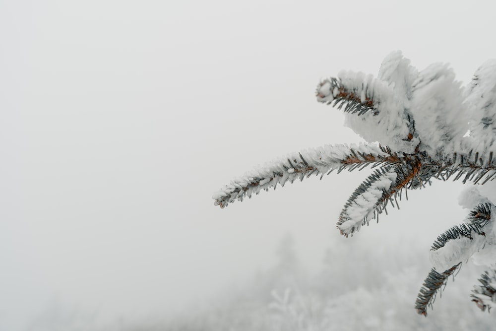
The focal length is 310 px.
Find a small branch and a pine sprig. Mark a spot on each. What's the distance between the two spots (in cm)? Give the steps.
Small branch: at (432, 288), depth ~ 25.2 cm
Pine sprig: at (304, 169), depth ~ 20.3 cm
Difference across the image ~ 15.0 cm
Depth difference = 25.2 - 20.3 = 4.9 cm
Distance = sqrt(difference across the image**2 + depth difference**2) = sqrt(15.0**2 + 4.9**2) = 15.8 cm
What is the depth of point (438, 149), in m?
0.186
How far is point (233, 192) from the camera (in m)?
0.204
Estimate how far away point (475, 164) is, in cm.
18.4
